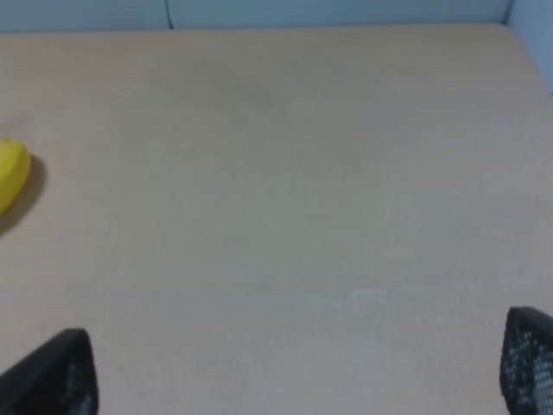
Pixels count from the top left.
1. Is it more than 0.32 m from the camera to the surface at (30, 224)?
yes
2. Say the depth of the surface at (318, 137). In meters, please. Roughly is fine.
0.53 m
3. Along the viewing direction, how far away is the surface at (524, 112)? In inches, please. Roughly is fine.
22 in
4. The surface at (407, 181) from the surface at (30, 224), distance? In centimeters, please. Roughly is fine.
34 cm
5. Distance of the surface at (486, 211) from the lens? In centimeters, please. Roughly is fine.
47 cm
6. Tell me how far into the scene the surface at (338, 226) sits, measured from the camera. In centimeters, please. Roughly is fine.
46 cm
